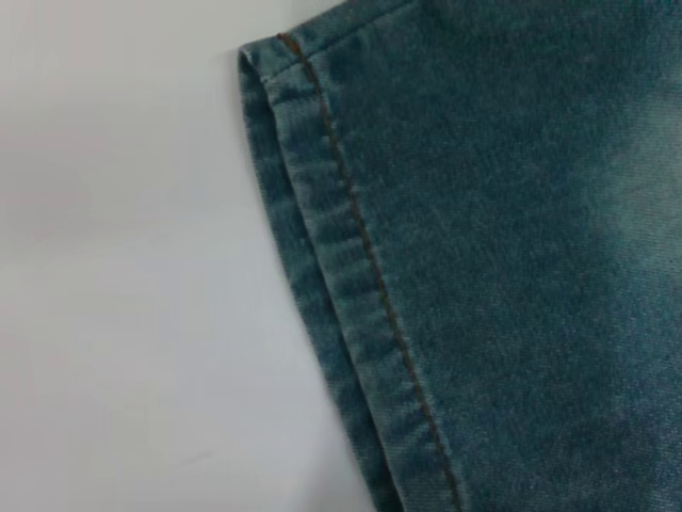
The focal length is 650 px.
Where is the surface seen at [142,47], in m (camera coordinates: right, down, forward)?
(-0.064, -0.071, 0.220)

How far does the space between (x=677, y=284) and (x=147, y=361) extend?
0.564 ft

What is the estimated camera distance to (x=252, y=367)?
0.706ft

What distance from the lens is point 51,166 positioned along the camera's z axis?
222 millimetres

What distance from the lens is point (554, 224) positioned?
208mm

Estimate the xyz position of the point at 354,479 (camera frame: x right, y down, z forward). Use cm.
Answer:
(0.7, 7.2, 21.2)

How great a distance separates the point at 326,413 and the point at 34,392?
0.099 m

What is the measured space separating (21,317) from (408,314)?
0.130 meters

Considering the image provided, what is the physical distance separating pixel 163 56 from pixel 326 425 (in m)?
0.135

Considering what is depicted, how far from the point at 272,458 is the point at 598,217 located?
0.130 m

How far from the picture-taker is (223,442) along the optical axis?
21.5 centimetres

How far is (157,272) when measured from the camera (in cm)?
21.8

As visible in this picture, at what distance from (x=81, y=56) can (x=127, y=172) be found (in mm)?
43

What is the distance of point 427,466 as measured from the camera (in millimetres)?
208

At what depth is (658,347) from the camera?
20.4 cm

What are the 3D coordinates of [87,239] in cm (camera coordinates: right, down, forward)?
(-8.3, -0.7, 22.0)

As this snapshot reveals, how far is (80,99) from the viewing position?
0.728ft

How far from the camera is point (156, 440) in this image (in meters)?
0.217
